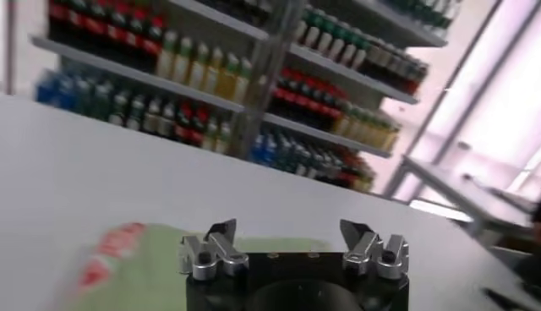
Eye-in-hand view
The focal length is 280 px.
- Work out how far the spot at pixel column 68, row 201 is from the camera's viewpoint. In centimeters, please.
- It's roughly 33.9 cm from the lens.
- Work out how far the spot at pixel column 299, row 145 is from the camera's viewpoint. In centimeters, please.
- It's roughly 157.9 cm from the lens.
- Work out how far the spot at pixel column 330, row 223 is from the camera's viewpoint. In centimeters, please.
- It's roughly 54.1 cm from the lens.
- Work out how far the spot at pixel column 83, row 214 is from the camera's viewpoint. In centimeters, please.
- It's roughly 33.1 cm from the lens.
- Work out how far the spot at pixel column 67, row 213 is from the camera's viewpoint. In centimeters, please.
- It's roughly 32.3 cm from the lens.
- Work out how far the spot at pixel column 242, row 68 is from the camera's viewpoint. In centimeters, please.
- It's roughly 134.2 cm from the lens.
